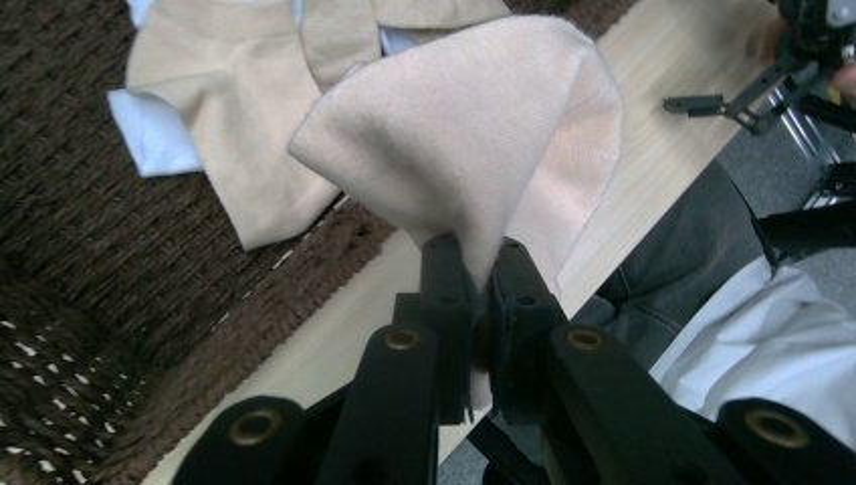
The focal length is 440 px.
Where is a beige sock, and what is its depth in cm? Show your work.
Location: (340, 37)
Opposite edges: (303, 46), (378, 46)
Size in pixels = 378 − 303 = 75 px
Real size ≈ 4.3 cm
Depth = focal length × real size / size in pixels = 440 × 4.3 / 75 = 25.2 cm
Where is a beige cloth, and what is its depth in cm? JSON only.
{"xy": [461, 136], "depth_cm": 9.4}
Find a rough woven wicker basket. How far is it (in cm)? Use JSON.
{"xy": [138, 298], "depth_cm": 25.5}
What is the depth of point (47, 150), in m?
0.24
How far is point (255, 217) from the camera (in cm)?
24.4
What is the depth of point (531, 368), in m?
0.08
